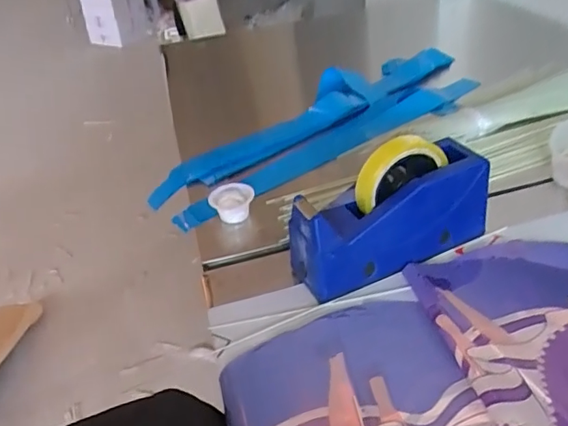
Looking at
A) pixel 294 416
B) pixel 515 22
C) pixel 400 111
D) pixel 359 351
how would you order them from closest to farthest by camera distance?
pixel 294 416 → pixel 359 351 → pixel 400 111 → pixel 515 22

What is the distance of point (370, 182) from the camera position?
497 mm

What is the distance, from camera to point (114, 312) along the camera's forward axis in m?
1.202

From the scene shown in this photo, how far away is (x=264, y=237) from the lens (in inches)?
24.45

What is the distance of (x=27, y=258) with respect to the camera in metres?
1.360

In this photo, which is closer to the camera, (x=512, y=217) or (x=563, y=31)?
(x=512, y=217)

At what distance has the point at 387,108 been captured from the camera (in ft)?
2.618

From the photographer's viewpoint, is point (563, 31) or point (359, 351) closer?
point (359, 351)

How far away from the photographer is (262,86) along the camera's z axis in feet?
4.827

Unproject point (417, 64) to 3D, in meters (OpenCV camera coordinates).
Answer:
(0.227, -0.251, 0.888)

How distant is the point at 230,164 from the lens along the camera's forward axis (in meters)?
0.716

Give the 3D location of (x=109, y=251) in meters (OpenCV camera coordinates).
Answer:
(-0.454, 0.101, 1.364)

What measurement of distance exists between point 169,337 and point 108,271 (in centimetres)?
31.6

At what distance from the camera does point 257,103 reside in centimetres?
154.5

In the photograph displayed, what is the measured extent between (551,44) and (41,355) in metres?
1.430

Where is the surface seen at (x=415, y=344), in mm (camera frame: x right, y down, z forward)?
(115, 114, 455)

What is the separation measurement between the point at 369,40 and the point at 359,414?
50.27 inches

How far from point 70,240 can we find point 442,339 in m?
1.148

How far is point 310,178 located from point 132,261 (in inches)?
29.85

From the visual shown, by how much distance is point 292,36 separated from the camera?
133.7cm

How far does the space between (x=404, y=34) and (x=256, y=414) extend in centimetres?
131.1

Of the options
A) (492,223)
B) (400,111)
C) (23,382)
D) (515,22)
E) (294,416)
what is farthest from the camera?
(515,22)
